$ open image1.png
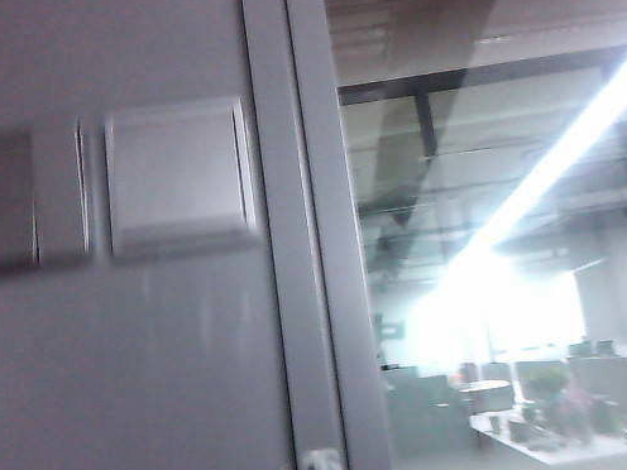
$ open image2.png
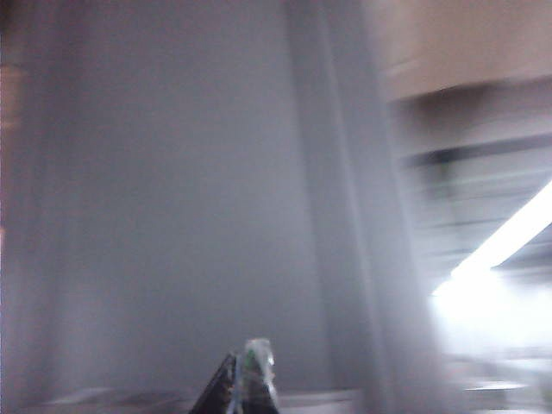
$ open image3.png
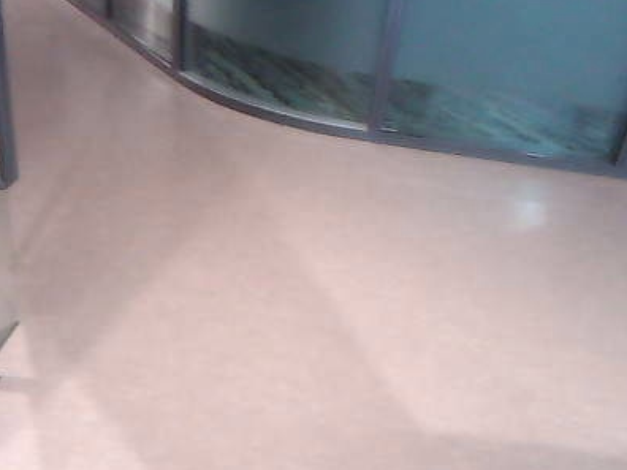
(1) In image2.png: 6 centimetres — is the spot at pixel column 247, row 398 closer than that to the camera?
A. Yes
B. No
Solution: B
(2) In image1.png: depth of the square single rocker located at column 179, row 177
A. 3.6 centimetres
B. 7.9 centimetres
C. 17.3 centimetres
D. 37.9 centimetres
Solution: D
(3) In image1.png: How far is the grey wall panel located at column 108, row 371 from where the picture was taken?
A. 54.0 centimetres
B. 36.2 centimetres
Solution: B
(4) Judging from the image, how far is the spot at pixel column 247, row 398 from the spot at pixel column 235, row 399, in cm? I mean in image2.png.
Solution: 0.4 centimetres
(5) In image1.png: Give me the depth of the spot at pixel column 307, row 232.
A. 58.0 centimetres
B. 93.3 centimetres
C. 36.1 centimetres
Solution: C
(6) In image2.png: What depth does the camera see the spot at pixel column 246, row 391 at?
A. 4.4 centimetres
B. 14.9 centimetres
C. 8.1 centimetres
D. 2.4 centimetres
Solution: C
